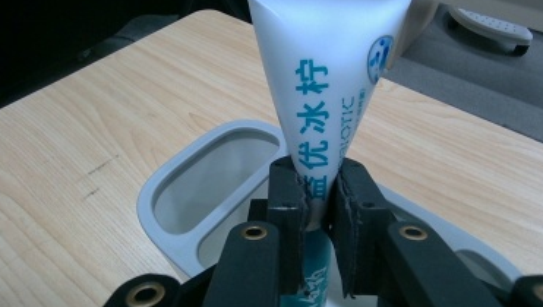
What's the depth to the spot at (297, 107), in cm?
7.6 centimetres

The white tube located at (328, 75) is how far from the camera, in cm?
6.9 centimetres

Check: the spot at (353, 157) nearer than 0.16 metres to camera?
no

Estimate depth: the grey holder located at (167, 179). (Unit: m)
0.144 metres

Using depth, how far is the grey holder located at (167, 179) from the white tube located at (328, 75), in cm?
9.9 centimetres

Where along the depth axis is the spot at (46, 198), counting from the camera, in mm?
268 millimetres

